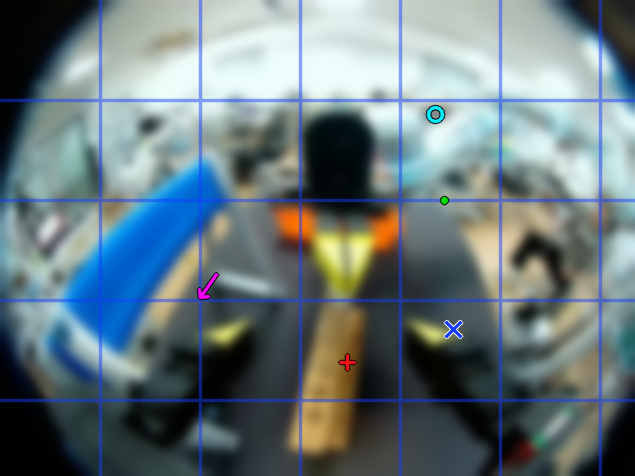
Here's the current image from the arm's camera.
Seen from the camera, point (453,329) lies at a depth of 13 in.
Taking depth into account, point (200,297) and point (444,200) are 88 in apart.
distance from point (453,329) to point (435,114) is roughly 196 in
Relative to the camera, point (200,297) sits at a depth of 14 in.
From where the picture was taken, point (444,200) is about 76 in away.
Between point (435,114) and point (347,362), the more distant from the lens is point (435,114).
